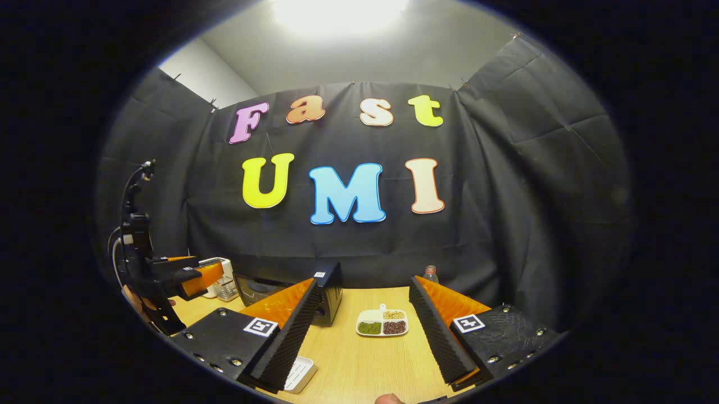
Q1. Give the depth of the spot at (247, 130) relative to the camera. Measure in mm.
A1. 884 mm

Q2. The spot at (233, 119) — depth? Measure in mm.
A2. 901 mm

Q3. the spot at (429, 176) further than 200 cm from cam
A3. no

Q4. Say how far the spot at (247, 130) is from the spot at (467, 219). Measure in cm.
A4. 140.6 cm

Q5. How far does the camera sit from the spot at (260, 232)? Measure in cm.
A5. 79.1 cm

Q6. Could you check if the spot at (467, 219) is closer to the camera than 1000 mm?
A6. yes

